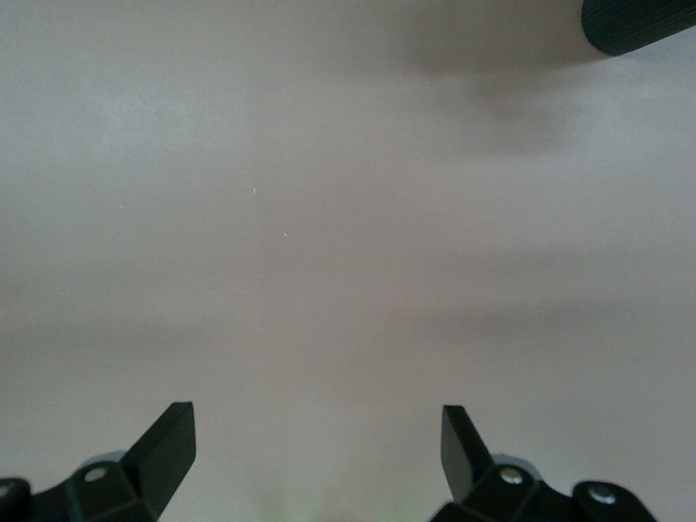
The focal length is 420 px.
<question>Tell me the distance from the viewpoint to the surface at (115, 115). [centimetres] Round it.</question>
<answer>51 centimetres</answer>
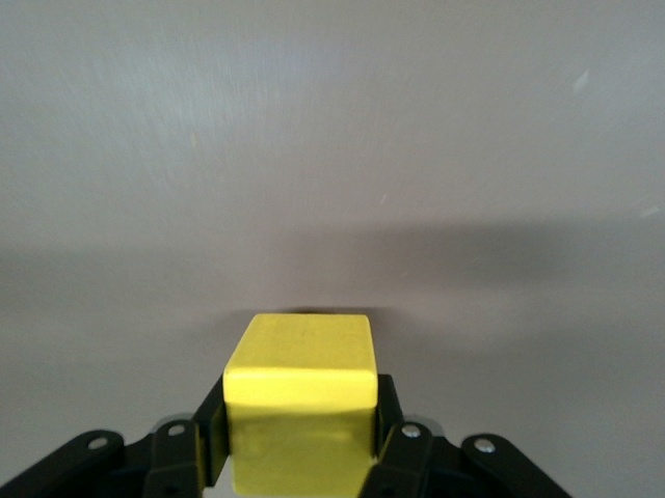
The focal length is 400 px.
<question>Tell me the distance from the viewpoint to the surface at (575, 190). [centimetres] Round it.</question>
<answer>18 centimetres</answer>
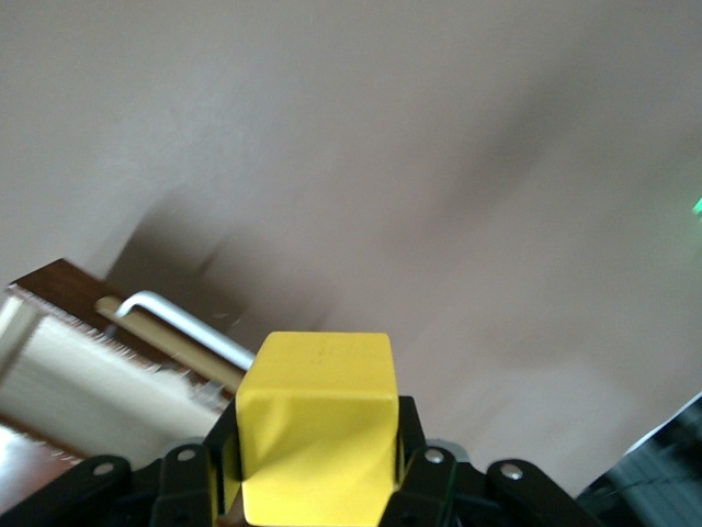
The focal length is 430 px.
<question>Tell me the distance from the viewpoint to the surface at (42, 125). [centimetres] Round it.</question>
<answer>49 centimetres</answer>
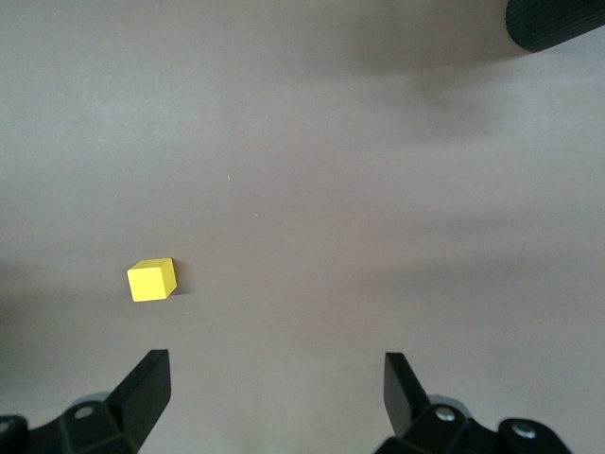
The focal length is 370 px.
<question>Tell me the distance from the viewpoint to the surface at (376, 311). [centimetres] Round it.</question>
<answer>58 centimetres</answer>
